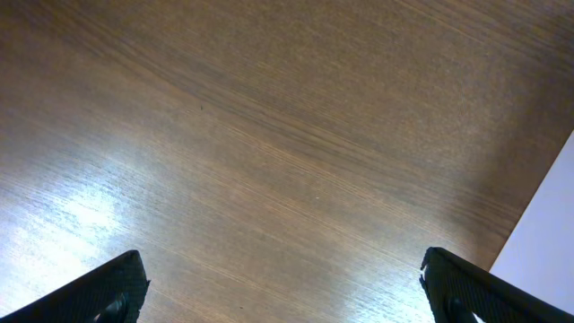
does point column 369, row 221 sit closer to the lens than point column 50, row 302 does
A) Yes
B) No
B

